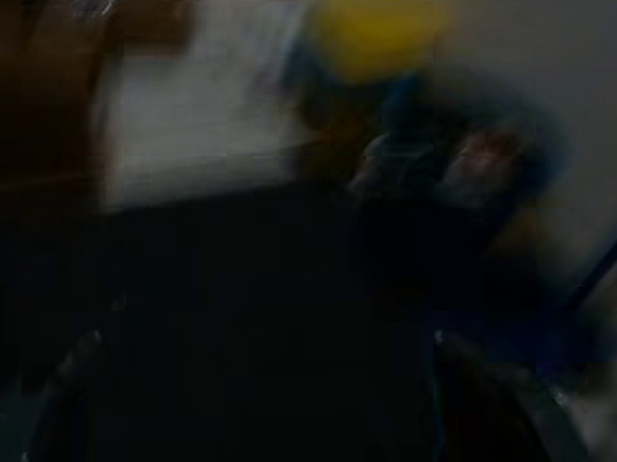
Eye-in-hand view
In this image, the depth of the spot at <543, 451> is roughly 7.9 centimetres.
Straight-line distance, the spot at <10, 454> to the spot at <50, 454>: 0.7 centimetres.
The image puts the spot at <10, 454> at a depth of 7.1 centimetres.
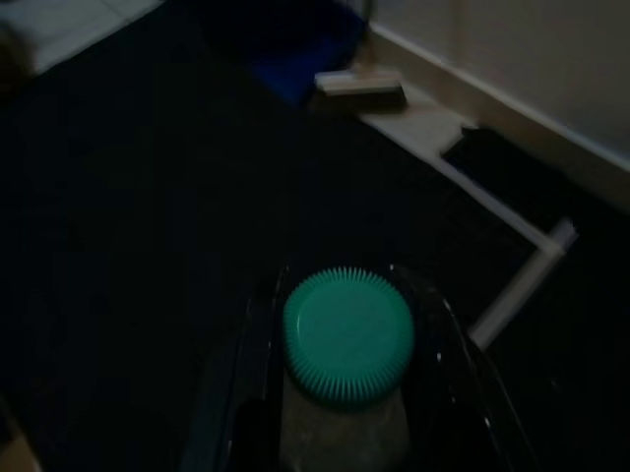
In this image, the depth of the spot at <255, 371> is roughly 7.1 centimetres.
Straight-line distance, the spot at <576, 148> to the spot at <255, 371>: 97.6 centimetres.
The image puts the spot at <476, 221> at a depth of 86.1 centimetres.
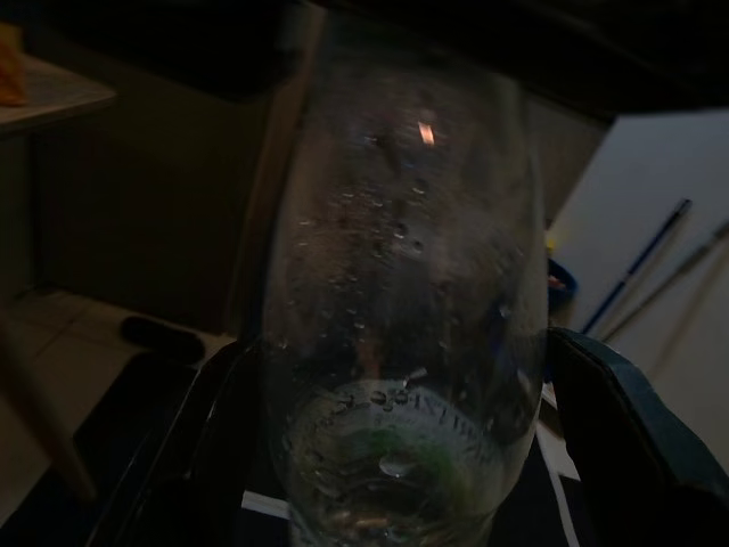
In this image, the depth of the spot at <379, 192> is roughly 8.7 centimetres.
Straight-line distance, the spot at <388, 245> to the spot at <506, 443>: 4.9 centimetres.
The image puts the spot at <506, 443> at a depth of 9.6 centimetres.
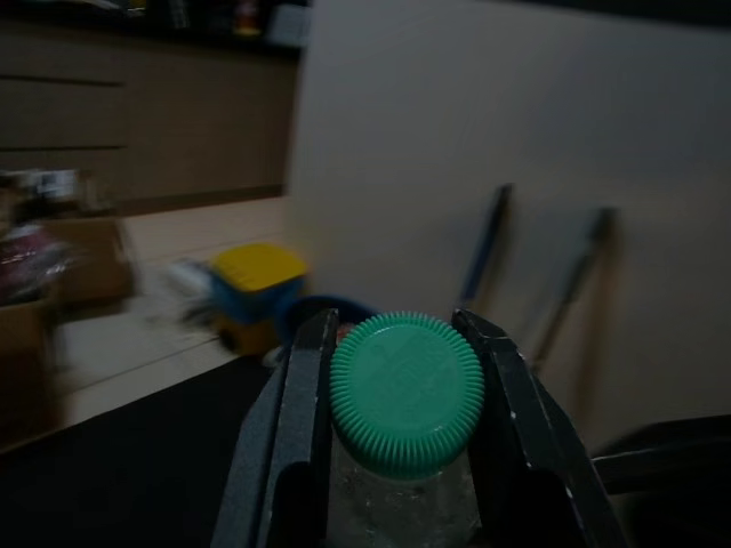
In this image, the depth of the spot at <414, 353> is roughly 8.7 centimetres.
Straight-line distance, the spot at <581, 91> to the spot at <666, 322>: 42.0 centimetres.
The image puts the spot at <666, 322> at a depth of 78.1 centimetres.
